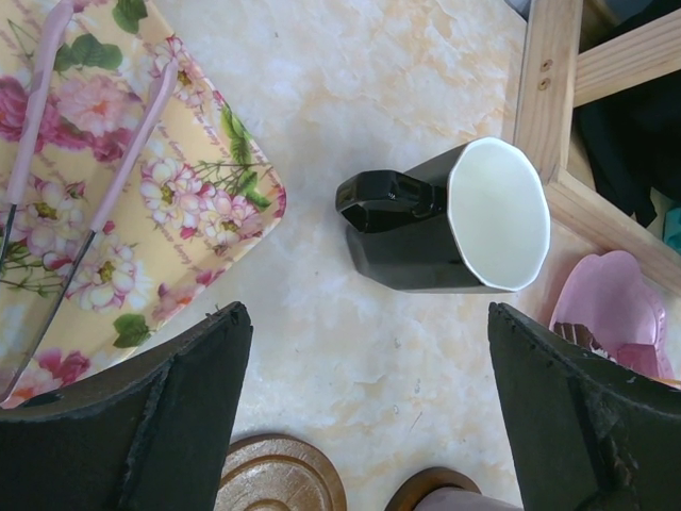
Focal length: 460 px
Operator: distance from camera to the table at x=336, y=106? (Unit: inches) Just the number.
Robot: 12.8
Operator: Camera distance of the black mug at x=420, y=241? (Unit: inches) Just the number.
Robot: 9.5
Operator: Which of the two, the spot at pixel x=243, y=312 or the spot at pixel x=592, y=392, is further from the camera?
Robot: spot at pixel x=243, y=312
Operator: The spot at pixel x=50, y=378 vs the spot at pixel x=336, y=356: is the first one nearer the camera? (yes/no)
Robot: Yes
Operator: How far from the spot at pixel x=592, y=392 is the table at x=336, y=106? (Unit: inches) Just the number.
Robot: 11.2
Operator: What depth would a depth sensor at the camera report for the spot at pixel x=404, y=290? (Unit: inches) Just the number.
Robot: 11.4
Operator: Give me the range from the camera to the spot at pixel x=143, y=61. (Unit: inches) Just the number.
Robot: 10.0
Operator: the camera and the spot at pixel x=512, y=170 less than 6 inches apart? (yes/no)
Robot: No
